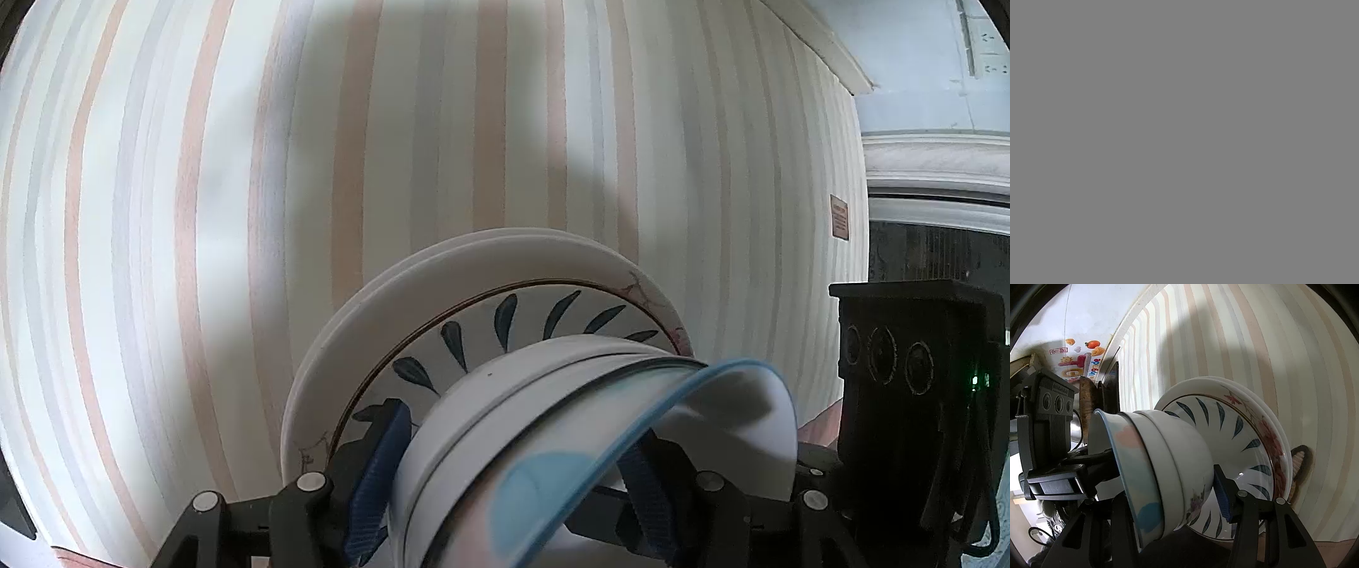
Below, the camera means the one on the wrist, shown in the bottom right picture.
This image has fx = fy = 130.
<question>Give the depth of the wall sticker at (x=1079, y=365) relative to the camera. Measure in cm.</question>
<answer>43.3 cm</answer>
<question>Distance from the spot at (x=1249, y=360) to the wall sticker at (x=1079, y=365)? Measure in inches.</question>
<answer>27.4 in</answer>
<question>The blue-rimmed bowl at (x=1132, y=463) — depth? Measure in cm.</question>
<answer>6.4 cm</answer>
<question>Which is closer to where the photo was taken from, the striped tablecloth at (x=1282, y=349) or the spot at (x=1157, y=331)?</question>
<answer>the striped tablecloth at (x=1282, y=349)</answer>
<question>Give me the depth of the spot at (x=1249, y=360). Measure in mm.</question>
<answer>108 mm</answer>
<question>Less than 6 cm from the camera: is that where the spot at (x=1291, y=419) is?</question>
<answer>no</answer>
